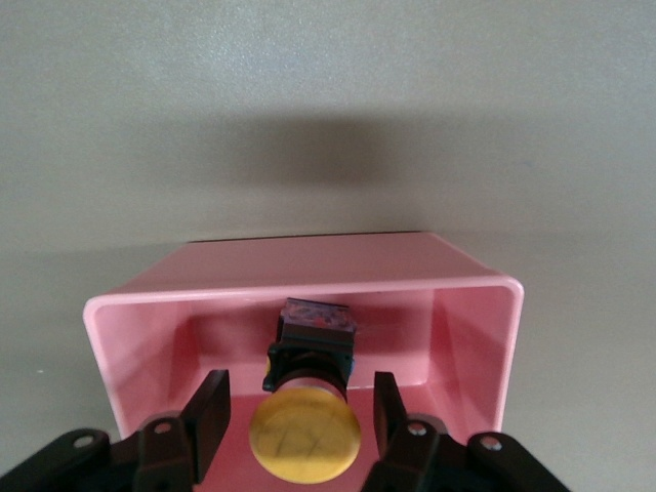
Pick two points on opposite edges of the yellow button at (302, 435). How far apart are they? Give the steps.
Physical size: about 3.8 cm
Edge pixels: (249, 435), (360, 435)
Size in the image = 360 - 249 = 111 px
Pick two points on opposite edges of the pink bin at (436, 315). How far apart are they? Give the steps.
Physical size: about 14.2 cm
Edge pixels: (101, 372), (511, 356)
Size in the image = sqrt((511 - 101)^2 + (372 - 356)^2) = 410 px
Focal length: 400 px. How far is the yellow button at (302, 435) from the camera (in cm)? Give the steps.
Distance from the camera = focal length * physical size / size in the image = 400 * 3.8 / 111 = 13.7 cm
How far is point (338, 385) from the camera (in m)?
0.145
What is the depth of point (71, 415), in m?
0.227
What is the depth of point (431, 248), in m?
0.172
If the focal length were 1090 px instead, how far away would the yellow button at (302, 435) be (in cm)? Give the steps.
Distance from the camera = focal length * physical size / size in the image = 1090 * 3.8 / 111 = 37.3 cm
